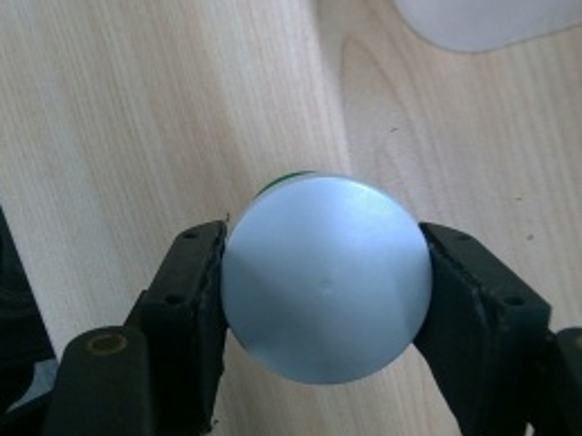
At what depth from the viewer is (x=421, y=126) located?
170 mm

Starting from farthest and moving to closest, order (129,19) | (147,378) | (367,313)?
1. (129,19)
2. (367,313)
3. (147,378)

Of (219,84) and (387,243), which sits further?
(219,84)

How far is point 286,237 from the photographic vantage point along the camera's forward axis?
8.7 centimetres

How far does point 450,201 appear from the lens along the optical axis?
0.566ft

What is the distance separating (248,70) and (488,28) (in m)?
0.083

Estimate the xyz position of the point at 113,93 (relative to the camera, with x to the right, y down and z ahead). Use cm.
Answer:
(-6.1, -4.3, 16.7)

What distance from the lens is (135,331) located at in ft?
0.230

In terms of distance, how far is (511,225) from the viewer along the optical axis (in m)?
0.173

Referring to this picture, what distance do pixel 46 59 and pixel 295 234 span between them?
0.425 ft

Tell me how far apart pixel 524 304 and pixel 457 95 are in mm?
115

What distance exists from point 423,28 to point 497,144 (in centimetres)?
4.7

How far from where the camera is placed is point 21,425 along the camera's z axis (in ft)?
0.205

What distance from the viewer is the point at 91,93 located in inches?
6.59

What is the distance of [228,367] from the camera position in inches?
6.90

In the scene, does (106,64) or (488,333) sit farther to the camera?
(106,64)

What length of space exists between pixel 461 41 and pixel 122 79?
11.6 centimetres

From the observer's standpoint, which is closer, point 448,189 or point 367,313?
point 367,313

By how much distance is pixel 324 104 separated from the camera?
6.66 inches

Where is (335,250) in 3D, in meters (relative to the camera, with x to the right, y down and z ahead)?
(0.008, 0.006, 0.087)

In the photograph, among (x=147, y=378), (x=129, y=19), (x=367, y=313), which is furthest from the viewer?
(x=129, y=19)

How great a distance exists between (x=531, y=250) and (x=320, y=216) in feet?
0.390

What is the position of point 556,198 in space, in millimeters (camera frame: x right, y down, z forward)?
(93, -7, 173)
